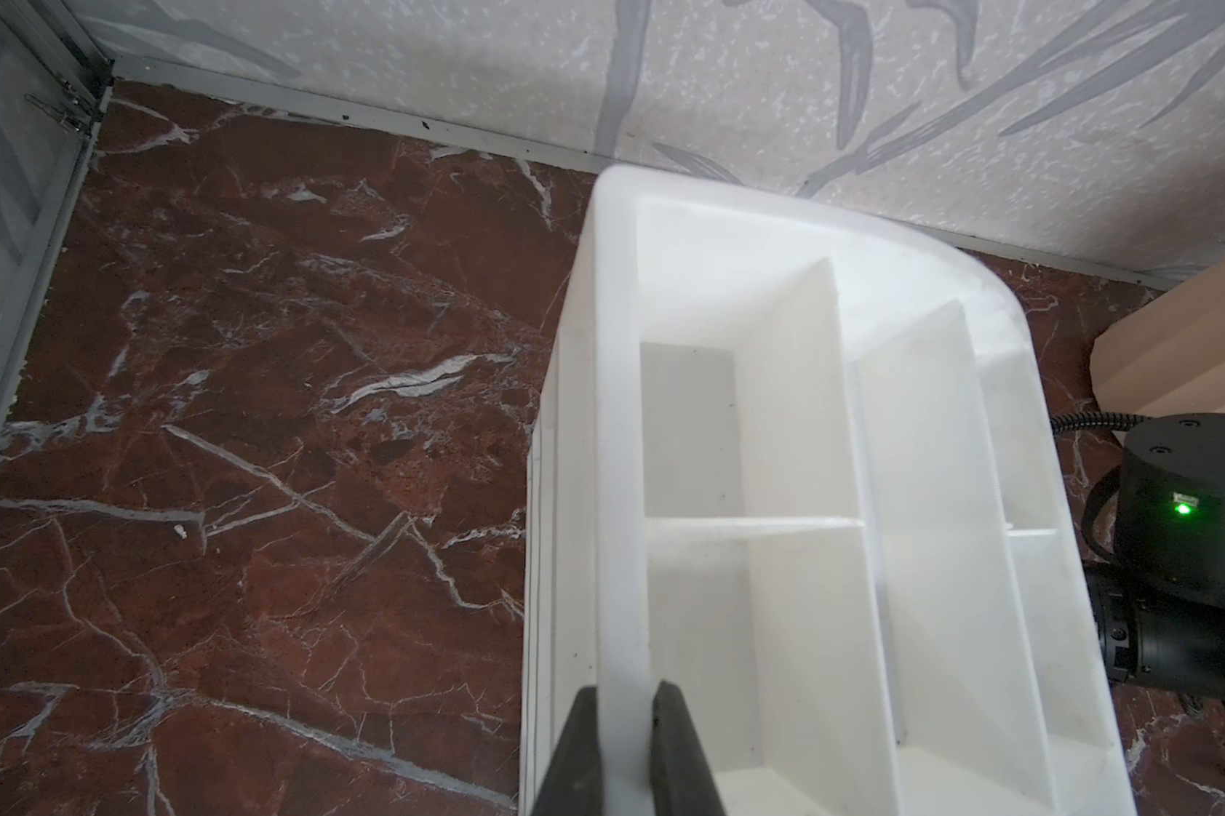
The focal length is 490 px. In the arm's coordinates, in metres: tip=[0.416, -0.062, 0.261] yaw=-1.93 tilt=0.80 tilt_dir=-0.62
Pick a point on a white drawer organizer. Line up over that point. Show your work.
White drawer organizer: pixel (834, 495)
Where the gripper would land: (630, 710)
Gap right in the picture ~ 0.050 m
Gap up in the picture ~ 0.041 m
Picture right, in the arm's axes = (cos(yaw), sin(yaw)) = (cos(-1.93), sin(-1.93)) = (-0.352, -0.936)
Picture up, in the arm's axes = (-sin(yaw), cos(yaw)) = (0.936, -0.352)
Move = gap right * picture right + gap up * picture up = 0.050 * (-0.352, -0.936) + 0.041 * (0.936, -0.352) = (0.021, -0.061) m
Goal = tip + move = (0.416, -0.062) + (0.021, -0.061) = (0.437, -0.123) m
Distance to move = sqrt(0.021**2 + (-0.061)**2) = 0.065 m
Lined up to begin with (within 0.02 m)? 0.065 >= 0.02, so no
